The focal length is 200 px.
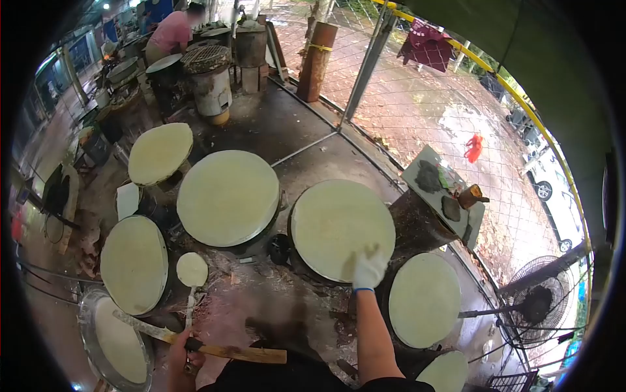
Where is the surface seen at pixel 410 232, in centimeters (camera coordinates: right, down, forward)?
(46.9, 16.4, 89.0)

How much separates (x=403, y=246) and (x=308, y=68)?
2196 mm

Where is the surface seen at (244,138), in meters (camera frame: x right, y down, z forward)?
(-0.718, -0.623, 1.891)

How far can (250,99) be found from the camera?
7.170 ft

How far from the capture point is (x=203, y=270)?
1.466 feet

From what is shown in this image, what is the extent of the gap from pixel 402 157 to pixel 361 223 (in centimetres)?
182.9

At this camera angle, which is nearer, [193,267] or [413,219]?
[193,267]

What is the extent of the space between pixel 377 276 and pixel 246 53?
7.977 feet

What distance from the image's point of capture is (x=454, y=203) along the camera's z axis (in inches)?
29.23

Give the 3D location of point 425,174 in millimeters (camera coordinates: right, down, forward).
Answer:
(480, -107, 770)

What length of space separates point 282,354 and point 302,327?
1.031m

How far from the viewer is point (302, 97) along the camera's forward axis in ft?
7.402

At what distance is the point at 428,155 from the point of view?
32.97 inches

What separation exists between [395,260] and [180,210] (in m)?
0.865

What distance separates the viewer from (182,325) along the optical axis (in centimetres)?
93.7

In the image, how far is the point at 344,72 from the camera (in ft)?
10.696

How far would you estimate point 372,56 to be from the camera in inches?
63.45

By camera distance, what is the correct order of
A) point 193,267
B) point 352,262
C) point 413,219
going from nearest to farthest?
1. point 193,267
2. point 352,262
3. point 413,219

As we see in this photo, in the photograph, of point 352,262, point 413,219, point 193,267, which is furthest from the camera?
point 413,219

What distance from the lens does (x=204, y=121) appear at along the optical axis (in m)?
1.957

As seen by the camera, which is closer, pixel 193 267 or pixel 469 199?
pixel 193 267

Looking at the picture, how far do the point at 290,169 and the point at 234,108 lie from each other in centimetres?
115.6
